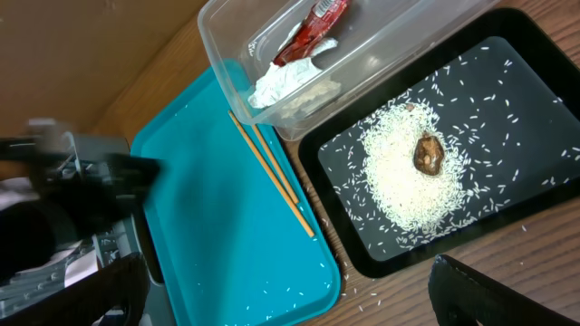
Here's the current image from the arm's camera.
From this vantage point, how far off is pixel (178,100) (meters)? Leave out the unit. 0.523
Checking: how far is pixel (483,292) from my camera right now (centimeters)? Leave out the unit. 7.0
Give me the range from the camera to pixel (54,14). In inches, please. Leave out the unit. 17.3
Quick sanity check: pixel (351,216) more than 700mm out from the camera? Nope
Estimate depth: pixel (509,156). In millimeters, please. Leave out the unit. 299
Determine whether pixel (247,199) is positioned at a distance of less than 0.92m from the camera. Yep
